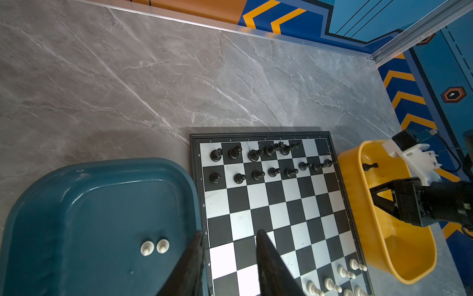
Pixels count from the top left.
Input: If only the gripper can be moved, which way, left or right, should it go in the camera image to line up with the white pawn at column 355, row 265?
Output: right
Input: Which side of the white pawn do I put my fingers on to slide it closer to the gripper, right or left, in the camera view?
Output: right
Input: As a diptych made by cutting this image in two, which panel omits the part of the dark blue plastic tray at column 81, row 221, left or right?
Output: right
